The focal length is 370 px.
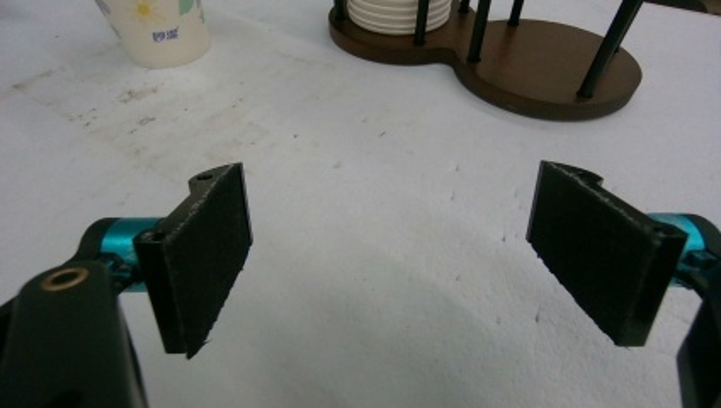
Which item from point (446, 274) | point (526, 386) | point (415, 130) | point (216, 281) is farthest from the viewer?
point (415, 130)

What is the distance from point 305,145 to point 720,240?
153 millimetres

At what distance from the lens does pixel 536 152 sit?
0.586 feet

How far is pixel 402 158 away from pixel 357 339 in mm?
89

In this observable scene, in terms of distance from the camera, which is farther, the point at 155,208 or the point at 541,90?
the point at 541,90

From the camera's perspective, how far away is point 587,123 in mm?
194

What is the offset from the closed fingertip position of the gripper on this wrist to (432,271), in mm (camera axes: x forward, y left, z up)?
(23, -18, -18)

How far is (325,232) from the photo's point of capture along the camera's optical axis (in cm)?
14.8

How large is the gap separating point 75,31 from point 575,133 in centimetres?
34.9

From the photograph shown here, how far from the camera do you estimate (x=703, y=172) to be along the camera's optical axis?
0.551ft

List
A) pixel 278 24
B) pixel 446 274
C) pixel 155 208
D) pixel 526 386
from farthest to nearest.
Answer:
pixel 278 24 → pixel 155 208 → pixel 446 274 → pixel 526 386

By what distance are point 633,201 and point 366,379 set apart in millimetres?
135

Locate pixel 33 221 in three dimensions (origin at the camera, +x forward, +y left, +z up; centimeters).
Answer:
(15.2, 13.5, -0.8)

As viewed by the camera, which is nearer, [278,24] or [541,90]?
[541,90]

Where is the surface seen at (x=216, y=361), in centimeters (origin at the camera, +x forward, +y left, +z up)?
(11.5, 4.5, -4.9)

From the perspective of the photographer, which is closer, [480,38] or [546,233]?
[546,233]

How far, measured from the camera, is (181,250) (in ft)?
0.235

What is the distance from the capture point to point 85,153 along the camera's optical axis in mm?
181

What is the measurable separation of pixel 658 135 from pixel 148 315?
0.242 m

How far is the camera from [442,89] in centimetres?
21.6

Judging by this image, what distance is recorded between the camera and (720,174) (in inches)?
6.55

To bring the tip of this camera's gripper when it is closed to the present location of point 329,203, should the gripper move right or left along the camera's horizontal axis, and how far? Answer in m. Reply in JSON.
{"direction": "left", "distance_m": 0.022}

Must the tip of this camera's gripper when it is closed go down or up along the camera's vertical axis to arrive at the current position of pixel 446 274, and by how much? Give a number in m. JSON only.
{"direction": "down", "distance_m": 0.019}

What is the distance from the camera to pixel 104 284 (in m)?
0.062

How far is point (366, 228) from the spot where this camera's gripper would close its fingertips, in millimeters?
37

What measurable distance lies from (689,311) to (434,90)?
6.03 inches

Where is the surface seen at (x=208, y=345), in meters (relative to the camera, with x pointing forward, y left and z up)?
(0.118, 0.049, -0.046)
